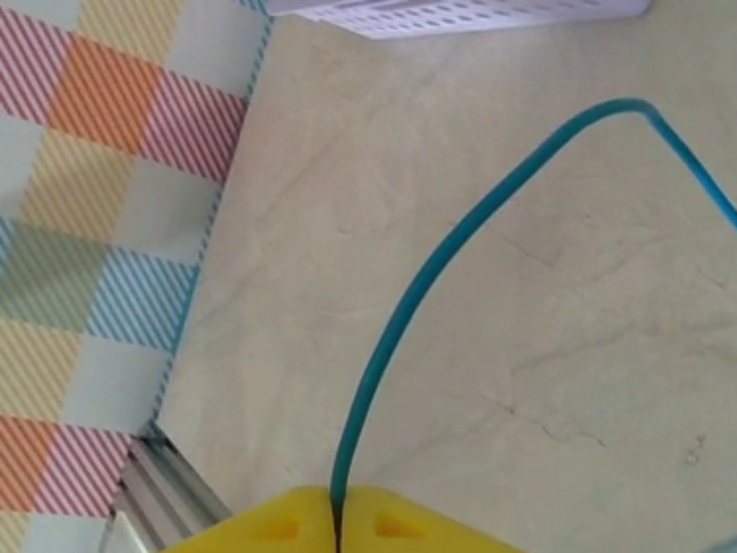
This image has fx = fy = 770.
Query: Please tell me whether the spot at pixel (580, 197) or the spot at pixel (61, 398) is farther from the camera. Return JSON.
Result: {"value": "spot at pixel (61, 398)"}
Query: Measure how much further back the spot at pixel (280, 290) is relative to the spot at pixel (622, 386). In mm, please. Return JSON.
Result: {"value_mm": 259}
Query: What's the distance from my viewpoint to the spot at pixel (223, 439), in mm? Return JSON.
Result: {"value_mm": 588}
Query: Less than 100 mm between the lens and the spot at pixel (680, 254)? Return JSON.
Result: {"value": false}
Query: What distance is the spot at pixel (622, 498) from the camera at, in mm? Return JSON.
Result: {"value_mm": 297}
